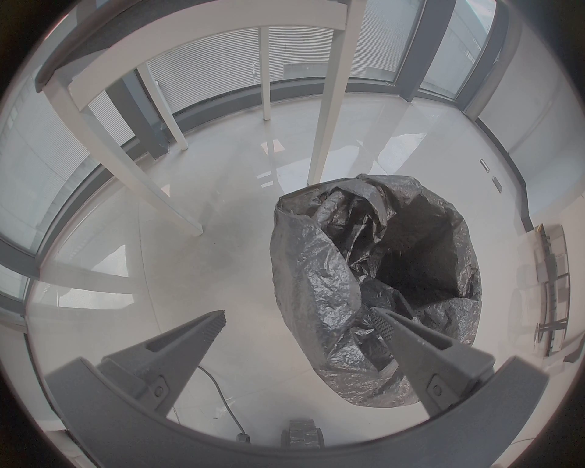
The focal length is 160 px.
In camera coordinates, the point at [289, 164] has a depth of 18 in.
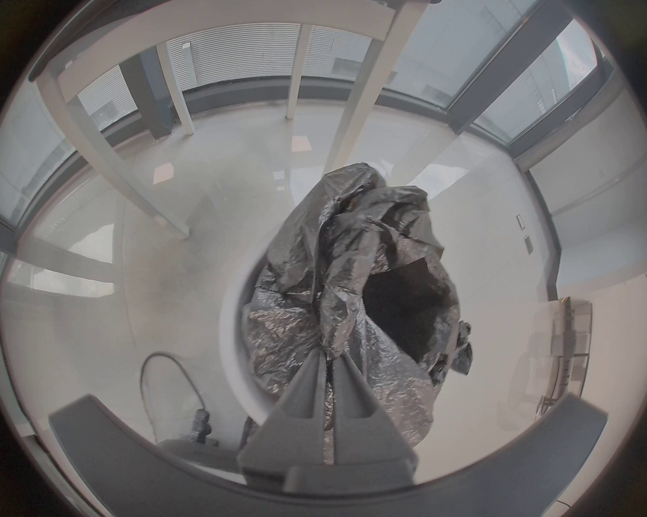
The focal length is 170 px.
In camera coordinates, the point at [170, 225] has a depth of 11 in.
